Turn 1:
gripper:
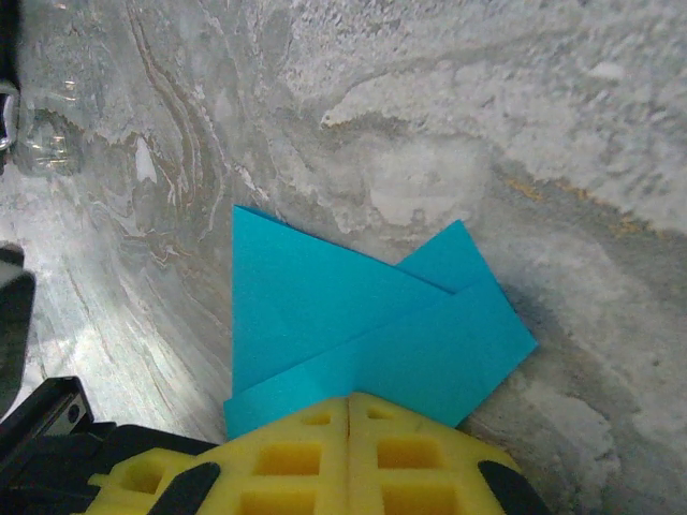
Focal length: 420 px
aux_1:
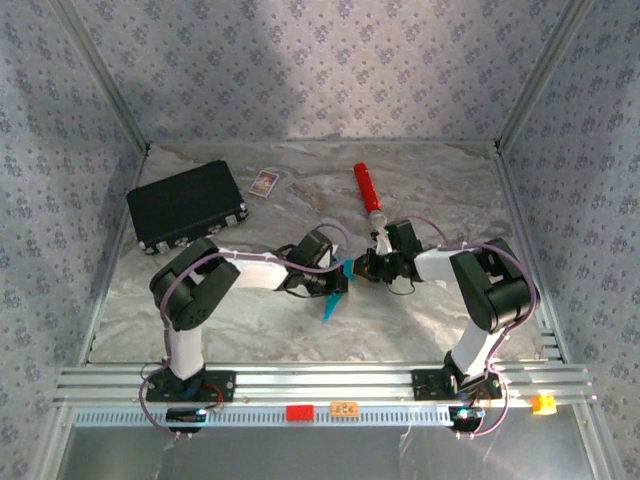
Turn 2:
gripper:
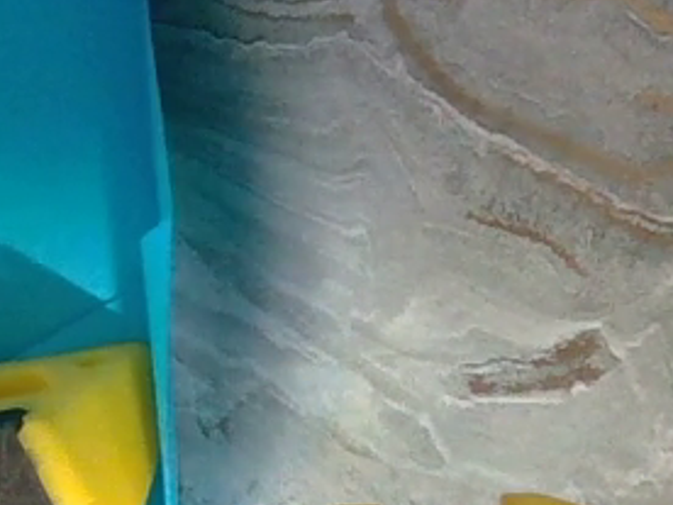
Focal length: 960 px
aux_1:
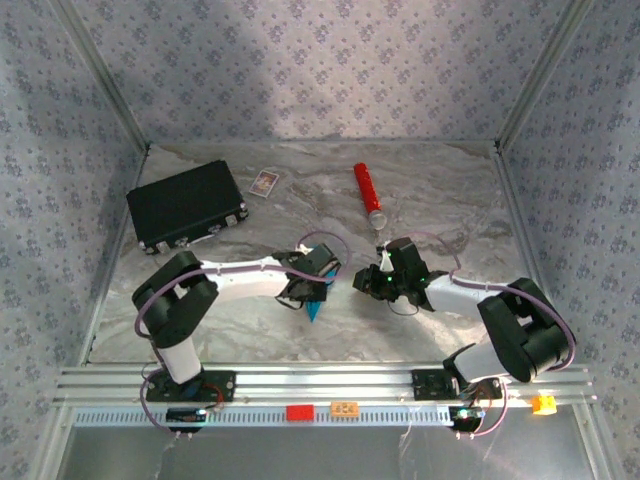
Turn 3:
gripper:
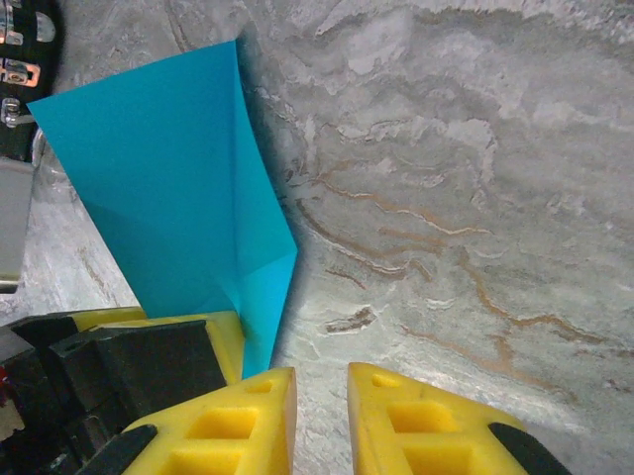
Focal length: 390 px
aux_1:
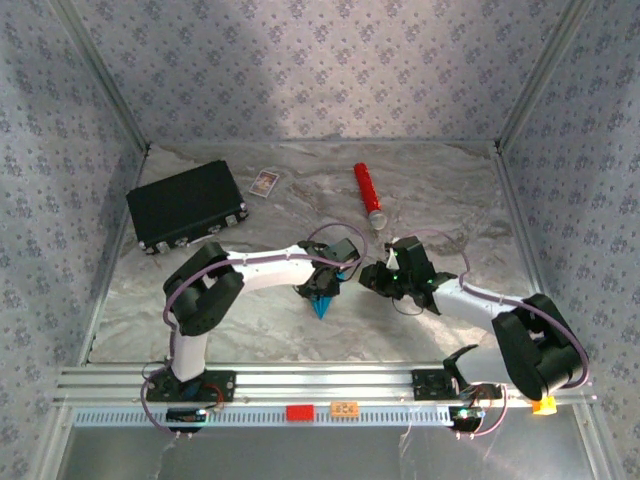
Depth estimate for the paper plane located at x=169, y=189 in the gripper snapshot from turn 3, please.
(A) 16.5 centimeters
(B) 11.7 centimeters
A

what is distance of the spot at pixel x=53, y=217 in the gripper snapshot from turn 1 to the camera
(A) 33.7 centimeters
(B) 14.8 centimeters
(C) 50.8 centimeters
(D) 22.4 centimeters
A

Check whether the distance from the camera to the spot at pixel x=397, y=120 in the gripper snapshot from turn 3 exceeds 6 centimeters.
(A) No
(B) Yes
B

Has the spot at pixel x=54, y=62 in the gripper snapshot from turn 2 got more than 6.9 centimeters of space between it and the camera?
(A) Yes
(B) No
A

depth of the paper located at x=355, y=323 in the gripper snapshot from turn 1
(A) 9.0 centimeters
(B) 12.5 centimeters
A

